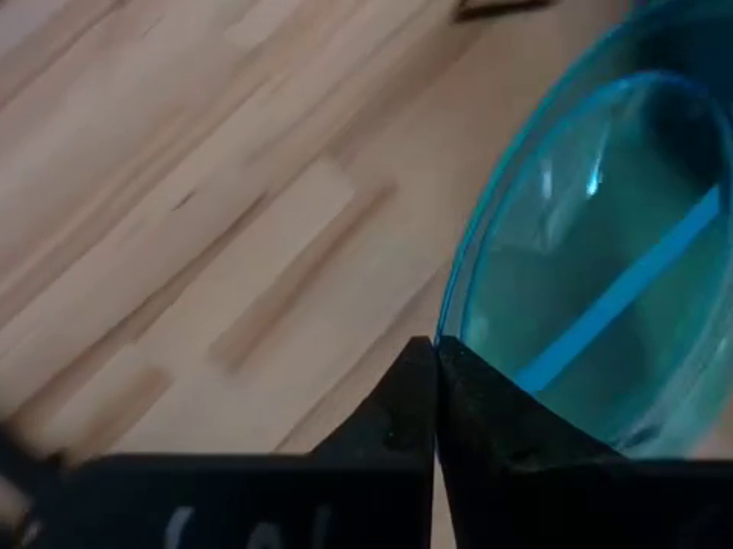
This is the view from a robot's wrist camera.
[INFO] farthest of pixel 487,485 and pixel 122,266: Pixel 122,266.
[INFO] camera range to pixel 213,227: 0.396 m.
[INFO] pixel 307,368 depth from viewpoint: 0.404 m.
[INFO] dist pixel 307,368 to pixel 487,485: 0.349 m.
[INFO] distance between pixel 206,150 and pixel 162,302: 0.124 m.
[INFO] pixel 162,302 depth estimate: 0.390 m.
[INFO] pixel 200,162 depth estimate: 0.395 m.
[INFO] pixel 206,150 depth estimate: 0.396 m.
